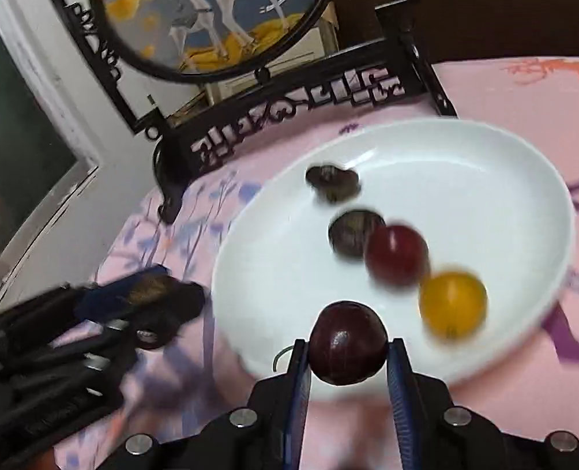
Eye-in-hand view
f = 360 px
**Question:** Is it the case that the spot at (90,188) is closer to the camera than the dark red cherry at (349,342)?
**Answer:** No

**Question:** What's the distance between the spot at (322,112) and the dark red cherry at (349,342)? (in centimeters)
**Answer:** ~42.7 cm

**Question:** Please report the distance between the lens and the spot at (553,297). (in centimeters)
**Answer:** ~13.1 cm

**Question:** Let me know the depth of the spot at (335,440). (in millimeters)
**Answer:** ~169 mm

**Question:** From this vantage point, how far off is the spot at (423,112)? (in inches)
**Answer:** ~14.9 in

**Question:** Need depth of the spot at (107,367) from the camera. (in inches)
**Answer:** ~4.2 in

